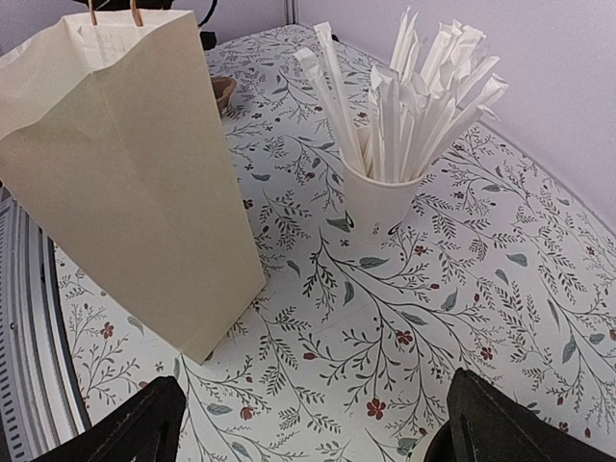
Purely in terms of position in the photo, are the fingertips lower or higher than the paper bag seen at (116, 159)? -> lower
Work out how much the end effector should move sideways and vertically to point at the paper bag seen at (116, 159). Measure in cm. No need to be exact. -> 9 centimetres to the left, then 6 centimetres up
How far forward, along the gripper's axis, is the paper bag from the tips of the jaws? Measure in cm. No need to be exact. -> 7 centimetres
